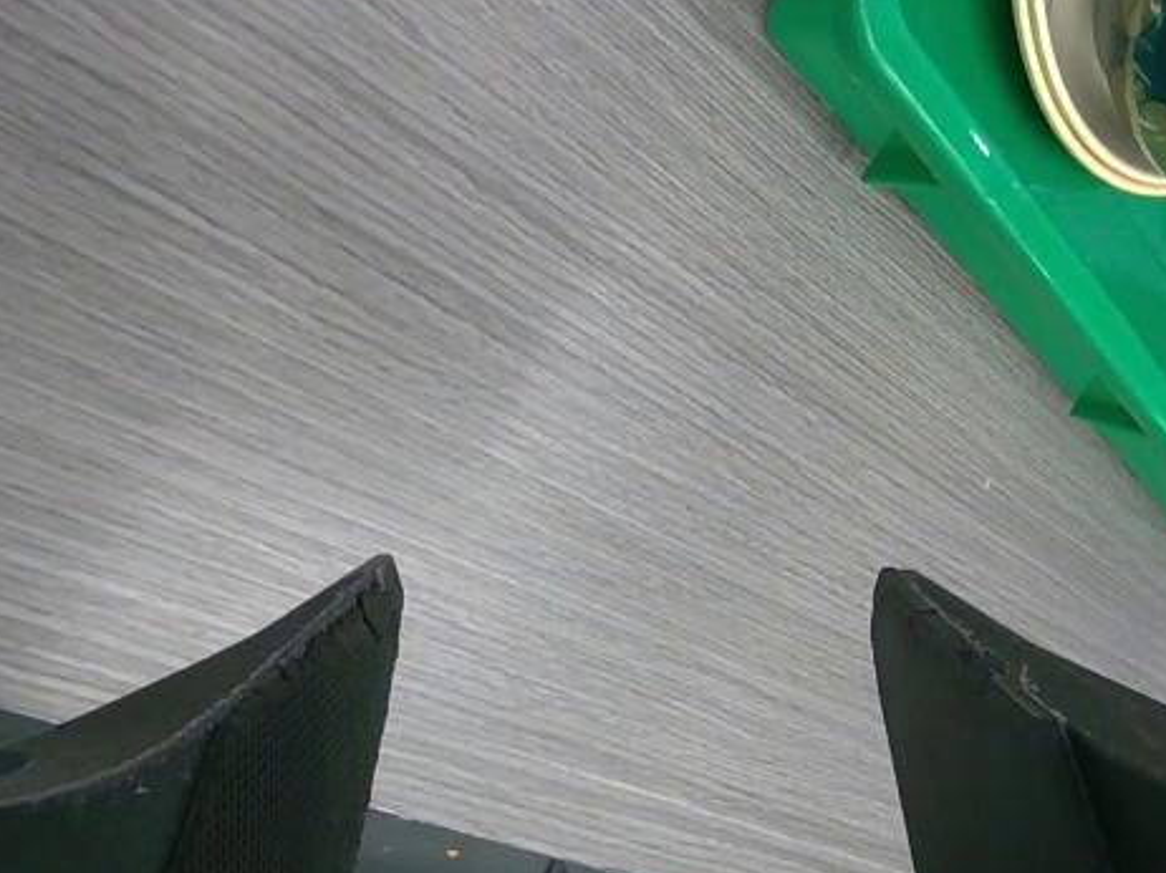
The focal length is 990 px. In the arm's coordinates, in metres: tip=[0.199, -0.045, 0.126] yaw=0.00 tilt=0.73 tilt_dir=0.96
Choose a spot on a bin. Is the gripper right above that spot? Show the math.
Bin: at (1046, 281)
Going straight down, the gripper lands at: (439, 412)
Error right in the image ≈ 0.136 m
Error up in the image ≈ 0.032 m
Image right, in the arm's axes = (cos(yaw), sin(yaw)) = (cos(0.00), sin(0.00)) = (1.000, 0.000)
Image up, in the arm's axes = (-sin(yaw), cos(yaw)) = (0.000, 1.000)
Move = error right × image right + error up × image up = 0.136 × (1.000, 0.000) + 0.032 × (0.000, 1.000) = (0.136, 0.032) m
Target = tip + move = (0.199, -0.045) + (0.136, 0.032) = (0.335, -0.013) m
Length of the move = √(0.136² + 0.032²) = 0.140 m
Lined up (within 0.02 m)? 0.140 ≥ 0.02, so no
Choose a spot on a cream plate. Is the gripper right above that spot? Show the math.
Cream plate: at (1071, 29)
Going straight down, the gripper lands at: (439, 412)
Error right in the image ≈ 0.176 m
Error up in the image ≈ 0.095 m
Image right, in the arm's axes = (cos(yaw), sin(yaw)) = (cos(0.00), sin(0.00)) = (1.000, 0.000)
Image up, in the arm's axes = (-sin(yaw), cos(yaw)) = (0.000, 1.000)
Move = error right × image right + error up × image up = 0.176 × (1.000, 0.000) + 0.095 × (0.000, 1.000) = (0.176, 0.095) m
Target = tip + move = (0.199, -0.045) + (0.176, 0.095) = (0.375, 0.050) m
Length of the move = √(0.176² + 0.095²) = 0.200 m
Lined up (within 0.02 m)? 0.200 ≥ 0.02, so no
